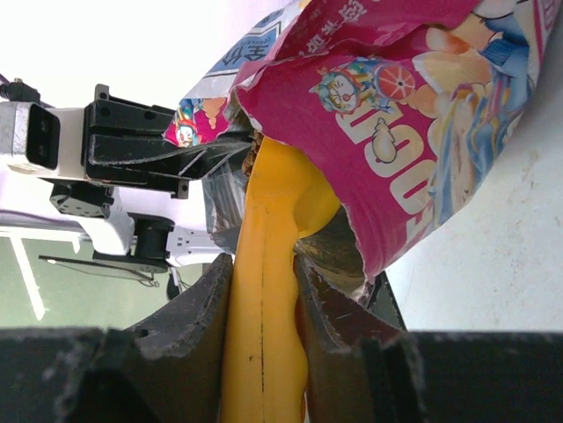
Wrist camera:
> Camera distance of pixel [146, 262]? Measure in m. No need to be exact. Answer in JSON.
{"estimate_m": 0.63}
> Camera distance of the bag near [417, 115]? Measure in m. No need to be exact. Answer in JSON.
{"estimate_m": 0.20}
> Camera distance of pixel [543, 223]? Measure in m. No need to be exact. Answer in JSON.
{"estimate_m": 0.29}
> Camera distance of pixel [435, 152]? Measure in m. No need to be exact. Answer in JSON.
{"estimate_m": 0.20}
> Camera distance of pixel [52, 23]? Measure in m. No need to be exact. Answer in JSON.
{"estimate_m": 0.71}
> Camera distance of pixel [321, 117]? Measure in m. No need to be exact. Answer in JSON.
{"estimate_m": 0.19}
